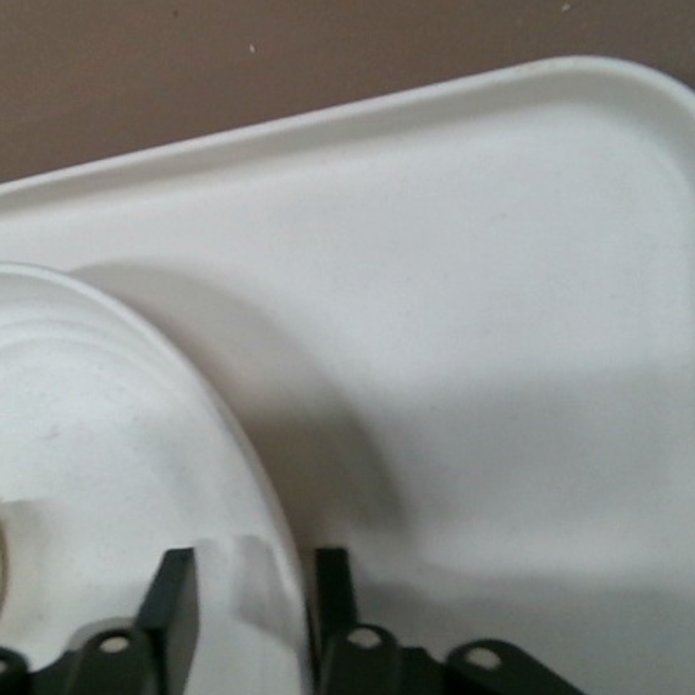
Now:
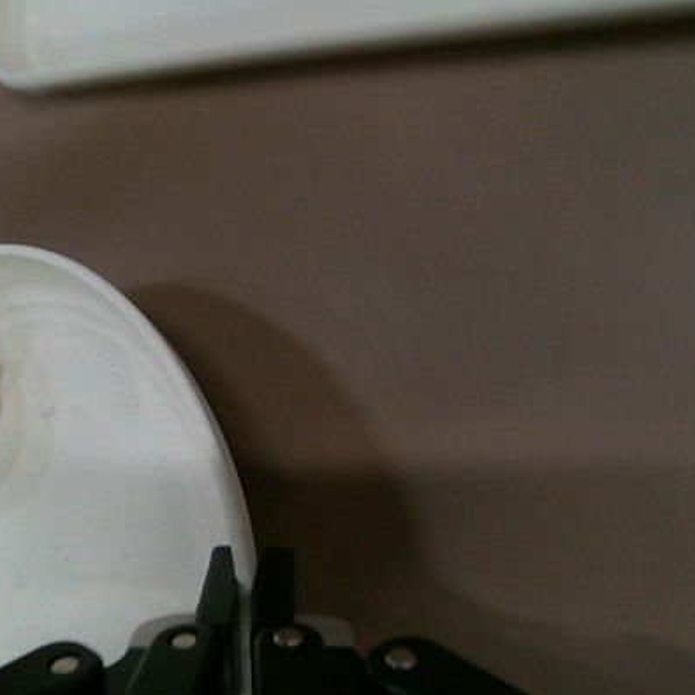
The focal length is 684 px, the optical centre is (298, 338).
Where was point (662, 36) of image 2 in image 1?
out of view
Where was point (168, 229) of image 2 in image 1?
out of view
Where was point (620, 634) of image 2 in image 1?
out of view
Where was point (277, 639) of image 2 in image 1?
on the gripper
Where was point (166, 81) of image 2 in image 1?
out of view
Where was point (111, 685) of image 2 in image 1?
on the gripper
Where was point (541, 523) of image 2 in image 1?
out of view
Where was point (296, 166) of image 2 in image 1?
out of view
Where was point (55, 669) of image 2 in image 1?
on the gripper
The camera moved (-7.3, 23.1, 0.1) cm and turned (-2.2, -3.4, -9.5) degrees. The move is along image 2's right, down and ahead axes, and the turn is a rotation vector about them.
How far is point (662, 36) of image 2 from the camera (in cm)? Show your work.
Same point in image 1: out of view, so can't triangulate
Depth by eye ≈ 15.0 cm
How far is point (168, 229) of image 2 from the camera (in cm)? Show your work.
Same point in image 1: out of view, so can't triangulate
Depth by eye ≈ 22.0 cm
